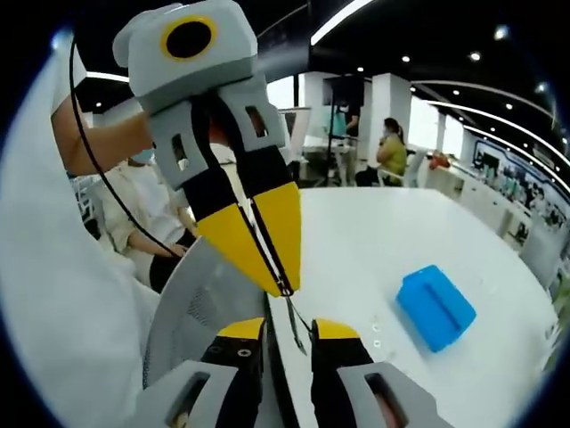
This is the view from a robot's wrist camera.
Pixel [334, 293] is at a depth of 34.6 cm.
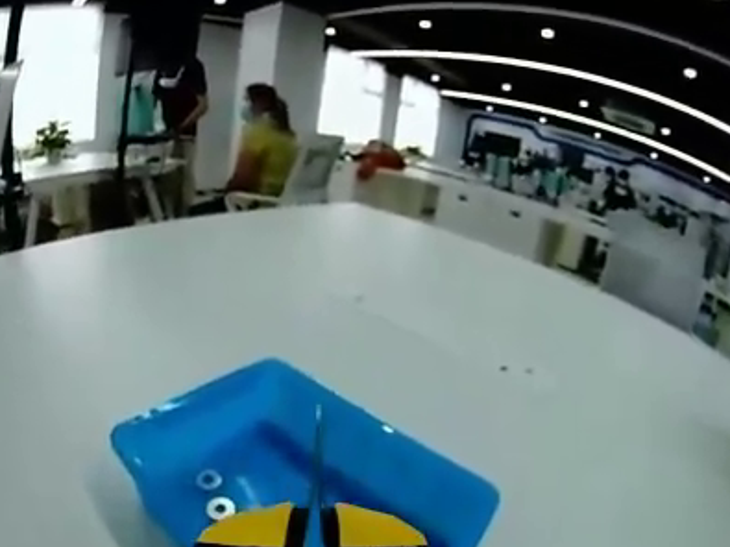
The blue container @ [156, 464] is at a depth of 17.1 cm.
